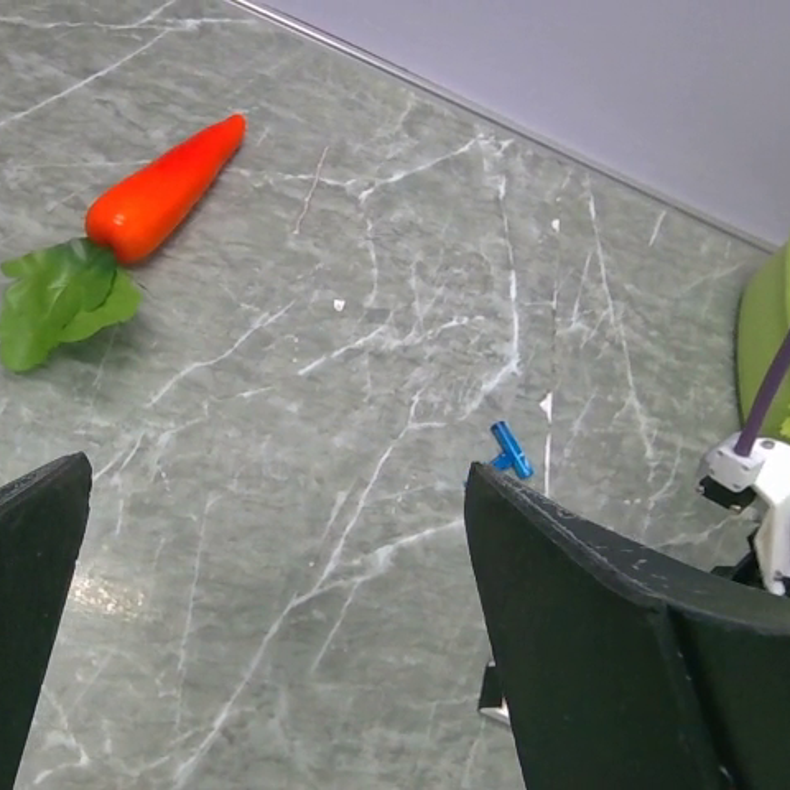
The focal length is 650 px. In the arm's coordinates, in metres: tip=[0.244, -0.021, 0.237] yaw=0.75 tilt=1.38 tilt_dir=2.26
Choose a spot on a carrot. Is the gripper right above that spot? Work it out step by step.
Carrot: at (142, 209)
Going straight down, the gripper lands at: (154, 622)
Offset right in the picture ≈ -0.043 m
Offset up in the picture ≈ 0.242 m
Picture right, in the arm's axes = (cos(yaw), sin(yaw)) = (cos(0.75), sin(0.75)) = (0.732, 0.682)
Picture up, in the arm's axes = (-sin(yaw), cos(yaw)) = (-0.682, 0.732)
Move = offset right * picture right + offset up * picture up = -0.043 * (0.732, 0.682) + 0.242 * (-0.682, 0.732) = (-0.197, 0.148) m
Target = tip + move = (0.244, -0.021) + (-0.197, 0.148) = (0.047, 0.127) m
Distance to move = sqrt((-0.197)^2 + 0.148^2) = 0.246 m
Lined up (within 0.02 m)? 0.246 >= 0.02, so no
